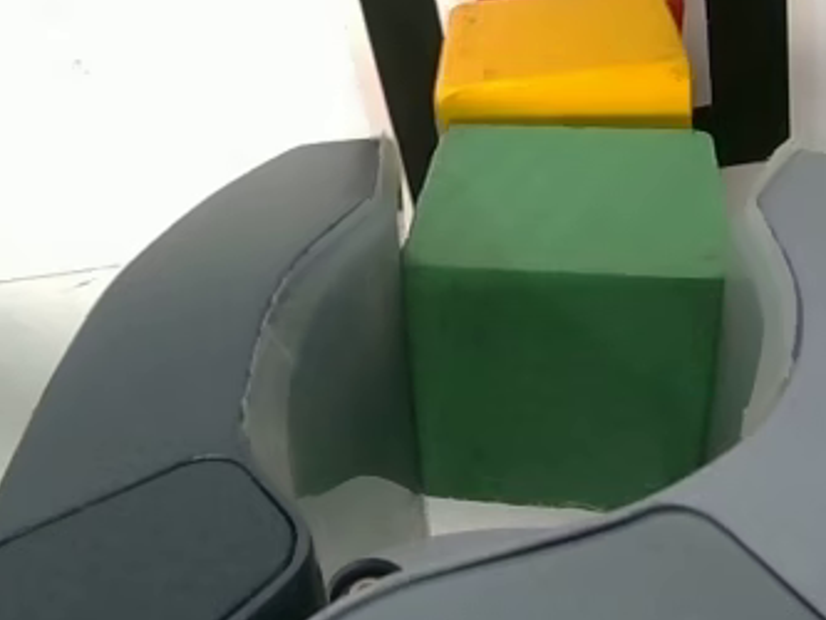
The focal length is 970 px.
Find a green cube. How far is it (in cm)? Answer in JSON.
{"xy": [566, 251], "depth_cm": 11.6}
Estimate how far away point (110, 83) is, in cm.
25.1
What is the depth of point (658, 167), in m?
0.129
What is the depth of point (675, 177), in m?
0.127
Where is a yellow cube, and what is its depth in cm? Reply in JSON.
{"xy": [594, 53], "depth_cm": 15.7}
